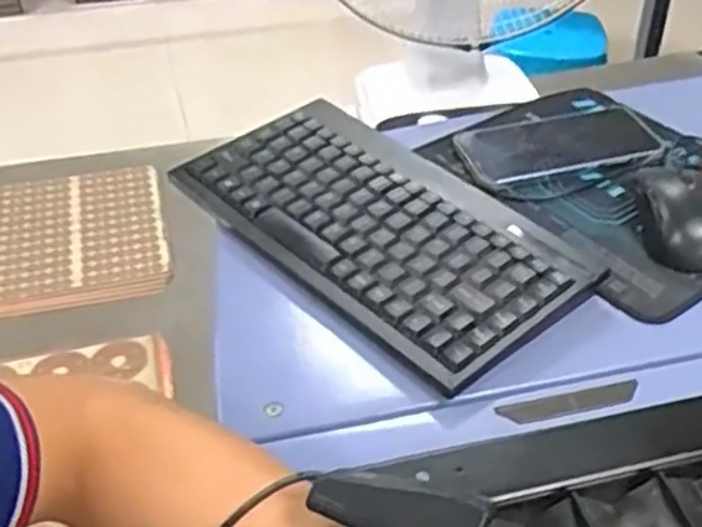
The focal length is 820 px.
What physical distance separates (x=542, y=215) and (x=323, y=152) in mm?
170

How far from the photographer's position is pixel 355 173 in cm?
60.2

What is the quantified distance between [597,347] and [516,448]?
0.099m

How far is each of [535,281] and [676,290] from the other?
0.347 ft

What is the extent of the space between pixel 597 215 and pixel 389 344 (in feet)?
0.717

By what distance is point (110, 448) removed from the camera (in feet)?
1.196

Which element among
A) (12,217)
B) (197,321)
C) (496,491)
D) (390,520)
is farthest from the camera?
(12,217)

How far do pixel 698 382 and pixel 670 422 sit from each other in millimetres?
39

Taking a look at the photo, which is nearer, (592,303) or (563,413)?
(563,413)

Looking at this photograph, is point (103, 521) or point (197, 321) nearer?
point (103, 521)

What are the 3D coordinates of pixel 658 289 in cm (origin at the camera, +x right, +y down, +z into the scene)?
(20.7, 1.7, 53.0)

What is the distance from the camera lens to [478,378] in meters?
0.468

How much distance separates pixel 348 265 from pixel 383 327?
5.8 centimetres

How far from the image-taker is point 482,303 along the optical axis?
19.32 inches

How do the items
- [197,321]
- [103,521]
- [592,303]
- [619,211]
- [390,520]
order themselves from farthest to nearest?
[197,321], [619,211], [592,303], [103,521], [390,520]

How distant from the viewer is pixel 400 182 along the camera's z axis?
1.922 ft

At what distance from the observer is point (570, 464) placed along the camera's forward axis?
424 mm

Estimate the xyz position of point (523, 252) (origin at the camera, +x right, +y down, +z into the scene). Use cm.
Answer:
(11.3, -0.7, 52.3)

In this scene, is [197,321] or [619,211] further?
[197,321]

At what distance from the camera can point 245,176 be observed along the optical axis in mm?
610

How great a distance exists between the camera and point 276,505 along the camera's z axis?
35.3cm

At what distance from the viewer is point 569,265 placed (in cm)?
51.5

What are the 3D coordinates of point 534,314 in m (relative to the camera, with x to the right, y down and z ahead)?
(0.111, 0.031, 0.485)
